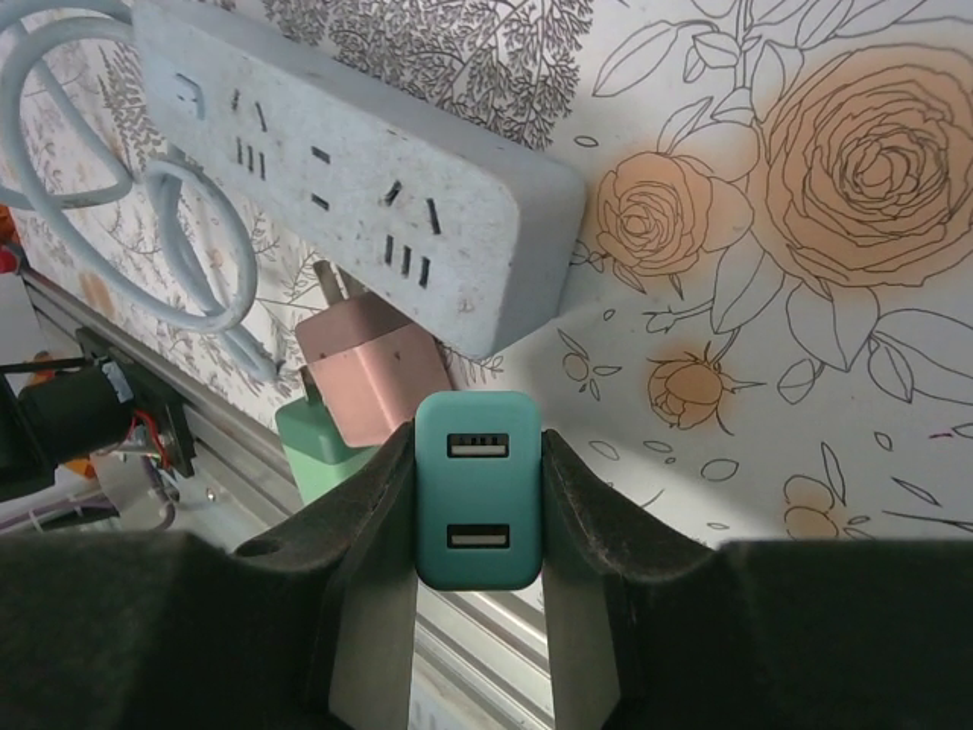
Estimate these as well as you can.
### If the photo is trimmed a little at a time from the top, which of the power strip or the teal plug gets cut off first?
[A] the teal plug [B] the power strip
B

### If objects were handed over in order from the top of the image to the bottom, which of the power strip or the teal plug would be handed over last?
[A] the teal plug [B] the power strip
A

